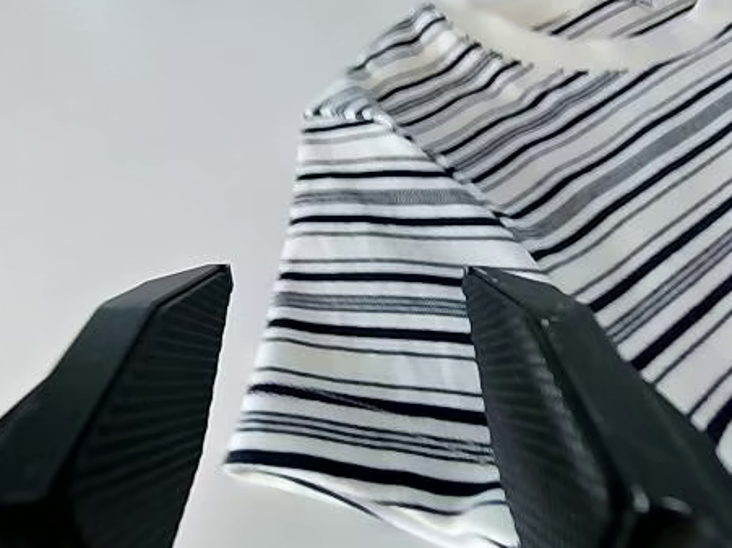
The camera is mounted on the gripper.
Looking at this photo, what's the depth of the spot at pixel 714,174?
Roughly 0.179 m from the viewpoint.
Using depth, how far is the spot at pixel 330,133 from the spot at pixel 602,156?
The distance is about 0.105 m.
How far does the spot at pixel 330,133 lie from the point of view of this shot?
0.193 m from the camera.
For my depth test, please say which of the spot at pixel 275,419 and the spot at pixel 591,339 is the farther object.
The spot at pixel 275,419, I'd say.
